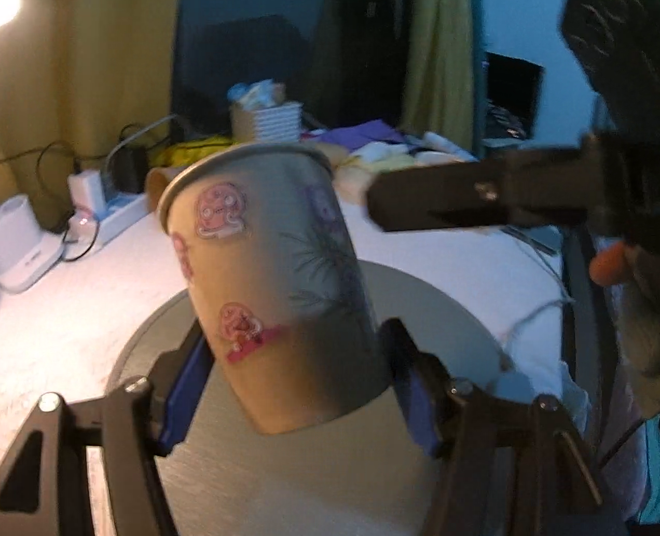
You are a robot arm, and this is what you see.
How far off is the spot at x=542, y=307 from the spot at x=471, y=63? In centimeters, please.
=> Looks like 106.9 cm.
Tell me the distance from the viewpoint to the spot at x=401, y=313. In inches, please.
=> It's roughly 10.8 in from the lens.
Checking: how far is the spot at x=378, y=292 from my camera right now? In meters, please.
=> It's roughly 0.297 m from the lens.
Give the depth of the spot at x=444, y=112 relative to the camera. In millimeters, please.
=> I'd estimate 1025 mm.
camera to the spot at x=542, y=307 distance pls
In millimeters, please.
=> I'd estimate 294 mm.
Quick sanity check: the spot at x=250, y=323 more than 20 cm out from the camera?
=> nope
